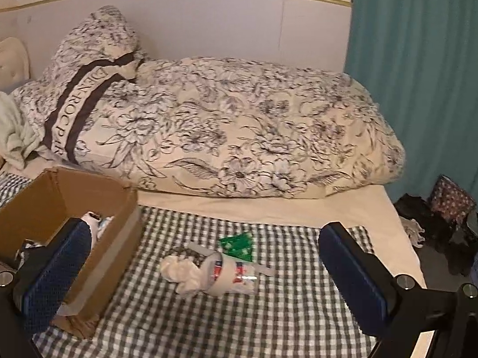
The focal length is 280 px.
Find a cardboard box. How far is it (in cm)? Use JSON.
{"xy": [61, 194], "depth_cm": 56.9}
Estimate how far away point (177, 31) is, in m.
1.298
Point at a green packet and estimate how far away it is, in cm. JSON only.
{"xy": [237, 246], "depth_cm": 52.4}
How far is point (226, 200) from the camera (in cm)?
70.0
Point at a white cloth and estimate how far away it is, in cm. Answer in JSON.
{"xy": [14, 138], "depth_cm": 76.6}
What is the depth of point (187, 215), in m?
0.643
